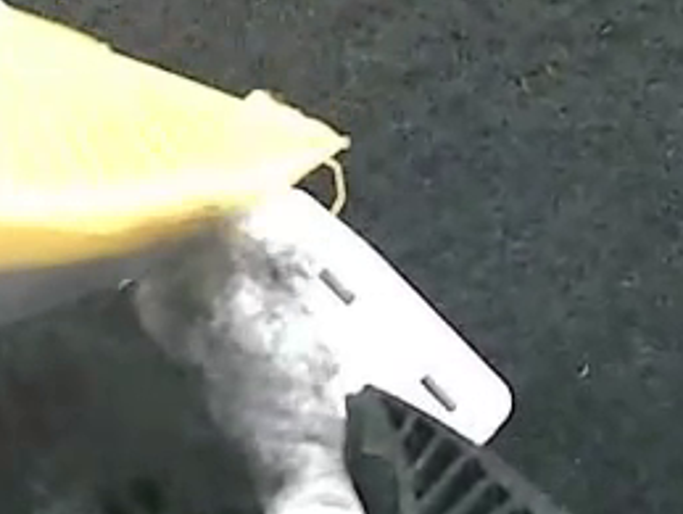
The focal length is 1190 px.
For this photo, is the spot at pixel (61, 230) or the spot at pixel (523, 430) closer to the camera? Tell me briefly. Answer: That's the spot at pixel (61, 230).
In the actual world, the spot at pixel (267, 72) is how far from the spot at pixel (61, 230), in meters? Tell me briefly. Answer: About 0.124 metres apart.
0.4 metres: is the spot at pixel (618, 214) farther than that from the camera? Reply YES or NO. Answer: NO
